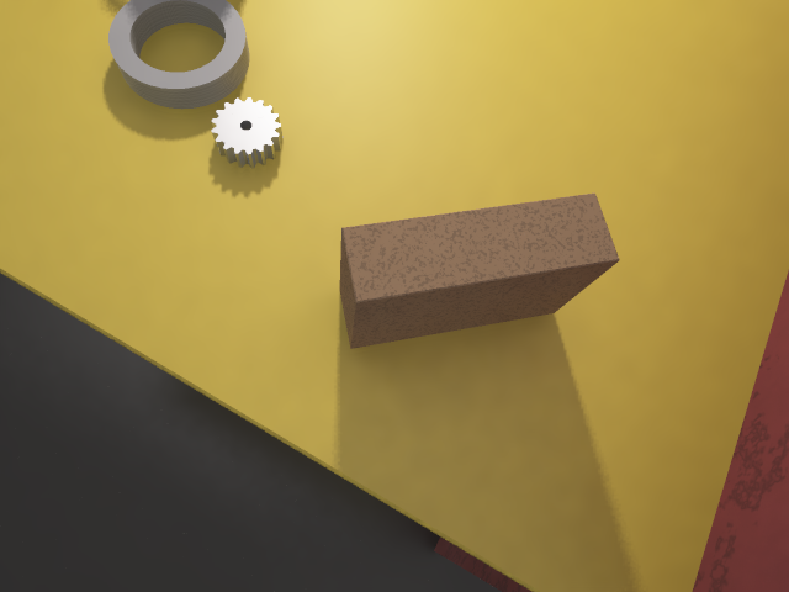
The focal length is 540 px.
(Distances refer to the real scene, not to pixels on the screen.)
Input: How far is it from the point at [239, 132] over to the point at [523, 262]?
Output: 0.252 m
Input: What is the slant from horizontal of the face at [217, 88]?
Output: 90°
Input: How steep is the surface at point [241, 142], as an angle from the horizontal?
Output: 1°
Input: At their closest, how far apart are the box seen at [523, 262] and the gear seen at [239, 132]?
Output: 0.125 m
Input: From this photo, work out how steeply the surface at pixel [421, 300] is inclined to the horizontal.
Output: 90°
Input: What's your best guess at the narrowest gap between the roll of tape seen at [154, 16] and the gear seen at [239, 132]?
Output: 0.020 m
